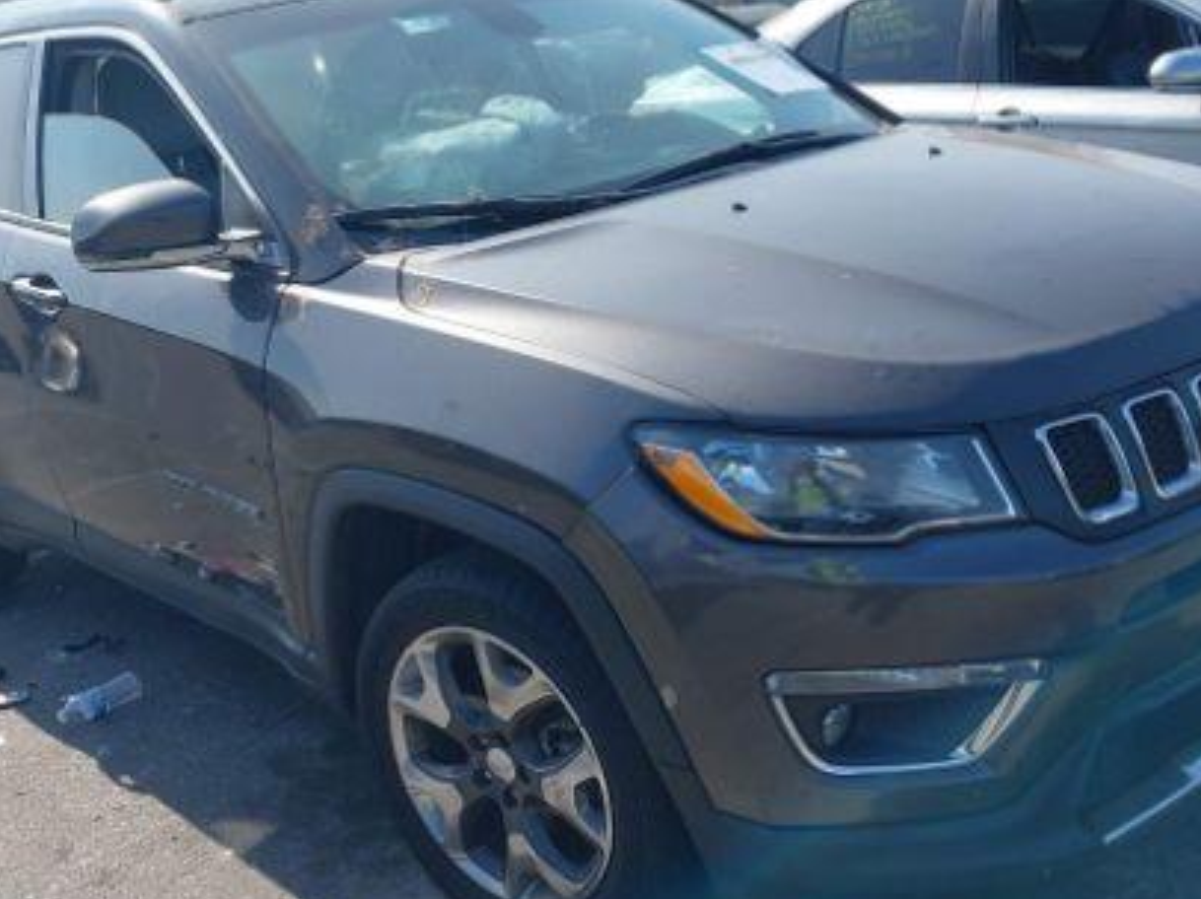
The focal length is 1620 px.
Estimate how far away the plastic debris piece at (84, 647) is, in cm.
510.9
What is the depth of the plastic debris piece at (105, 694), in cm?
462.9
